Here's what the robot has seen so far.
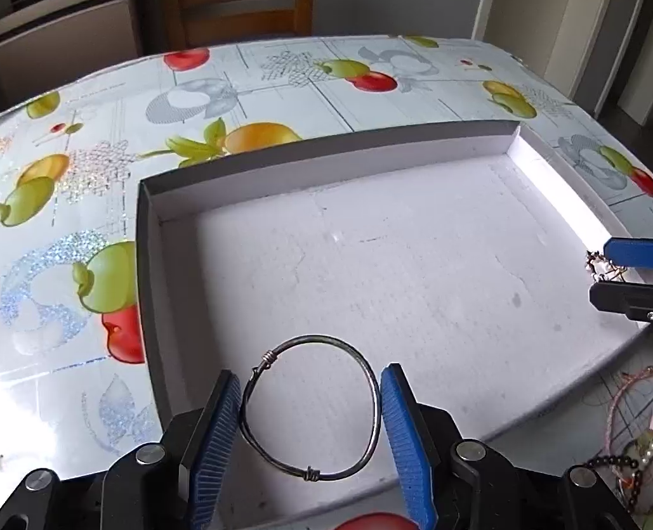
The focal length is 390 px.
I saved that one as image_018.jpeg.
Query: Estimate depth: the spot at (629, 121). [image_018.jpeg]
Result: 2.285 m
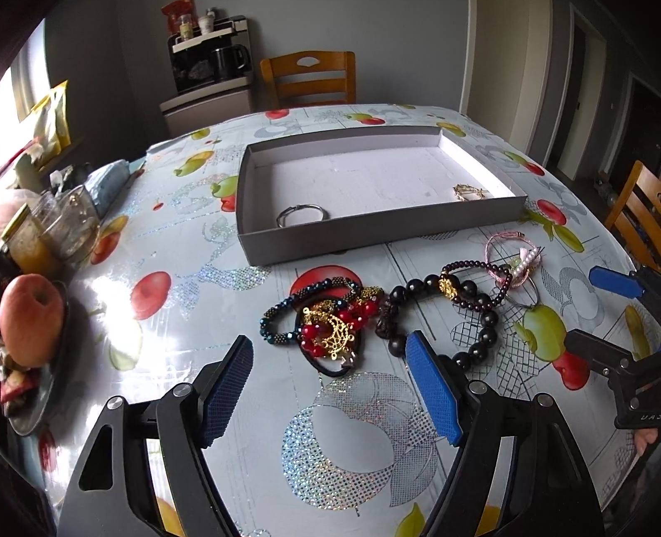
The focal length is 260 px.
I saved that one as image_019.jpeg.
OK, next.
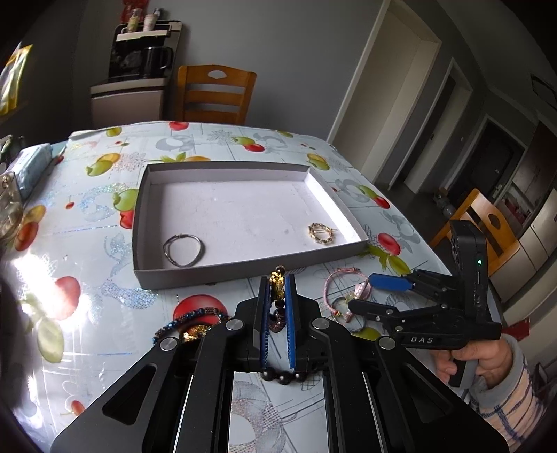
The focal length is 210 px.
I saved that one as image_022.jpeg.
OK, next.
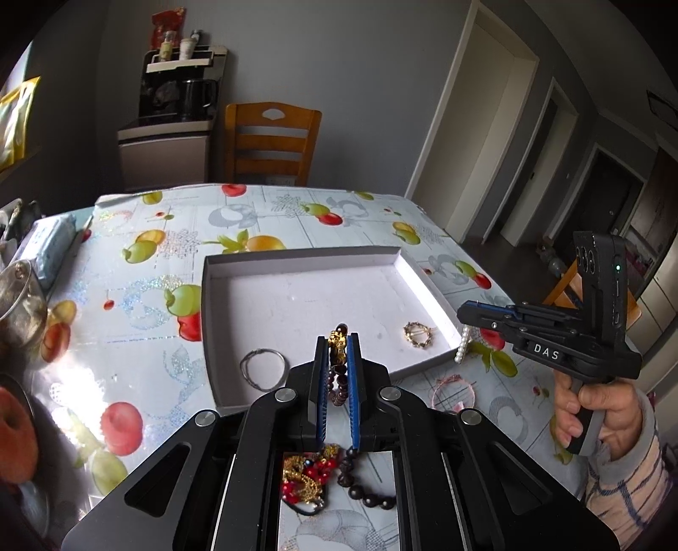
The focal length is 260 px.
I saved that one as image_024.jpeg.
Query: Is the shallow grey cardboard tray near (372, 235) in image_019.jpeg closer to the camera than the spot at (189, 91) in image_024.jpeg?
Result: Yes
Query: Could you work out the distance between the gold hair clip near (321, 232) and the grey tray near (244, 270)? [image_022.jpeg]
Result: 0.145 m
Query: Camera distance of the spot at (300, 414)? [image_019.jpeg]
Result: 0.134 m
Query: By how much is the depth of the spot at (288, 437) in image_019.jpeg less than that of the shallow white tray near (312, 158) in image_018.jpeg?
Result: 0.122 m
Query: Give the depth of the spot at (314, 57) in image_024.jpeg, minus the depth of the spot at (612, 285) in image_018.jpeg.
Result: 0.784 m
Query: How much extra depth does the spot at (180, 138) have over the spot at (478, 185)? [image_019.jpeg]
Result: 0.188 m
